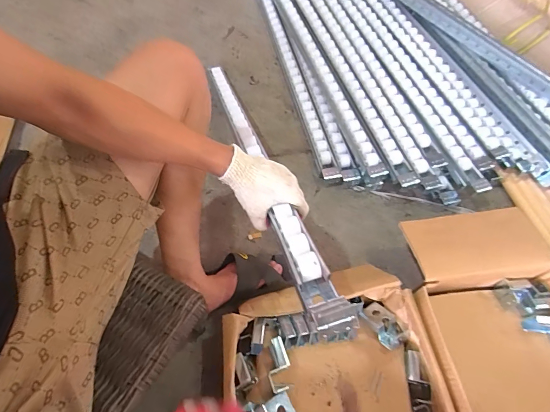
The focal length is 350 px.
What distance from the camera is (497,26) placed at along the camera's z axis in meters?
1.239

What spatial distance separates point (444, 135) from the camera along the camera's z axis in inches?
34.65

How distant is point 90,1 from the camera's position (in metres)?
1.281

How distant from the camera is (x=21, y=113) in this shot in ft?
1.208

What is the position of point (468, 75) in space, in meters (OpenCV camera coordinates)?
(0.568, -0.384, 1.006)

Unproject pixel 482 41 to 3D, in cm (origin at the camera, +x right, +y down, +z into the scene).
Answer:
(60.7, -48.1, 100.1)

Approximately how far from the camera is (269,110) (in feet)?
3.255

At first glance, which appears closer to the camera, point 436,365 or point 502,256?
point 436,365

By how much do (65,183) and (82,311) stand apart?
16.1 centimetres

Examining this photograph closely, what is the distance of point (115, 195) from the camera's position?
46.7 cm

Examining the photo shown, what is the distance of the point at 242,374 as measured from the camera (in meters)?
0.569

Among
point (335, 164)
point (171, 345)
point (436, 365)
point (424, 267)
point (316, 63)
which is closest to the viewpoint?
point (171, 345)

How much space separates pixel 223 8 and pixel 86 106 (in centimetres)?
107.5

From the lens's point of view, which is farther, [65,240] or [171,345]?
[171,345]

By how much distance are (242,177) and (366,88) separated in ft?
2.053

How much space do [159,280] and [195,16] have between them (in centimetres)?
103.1

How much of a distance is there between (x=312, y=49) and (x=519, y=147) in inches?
24.59

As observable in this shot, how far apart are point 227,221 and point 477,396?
1.957ft

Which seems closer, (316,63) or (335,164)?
(335,164)

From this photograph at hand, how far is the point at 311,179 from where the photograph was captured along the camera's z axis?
0.873m

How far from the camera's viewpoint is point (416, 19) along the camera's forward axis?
1117mm

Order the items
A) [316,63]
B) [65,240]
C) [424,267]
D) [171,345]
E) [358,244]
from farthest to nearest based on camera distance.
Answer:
[316,63]
[358,244]
[424,267]
[171,345]
[65,240]

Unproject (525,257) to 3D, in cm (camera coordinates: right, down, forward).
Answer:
(47.5, 9.8, 65.4)
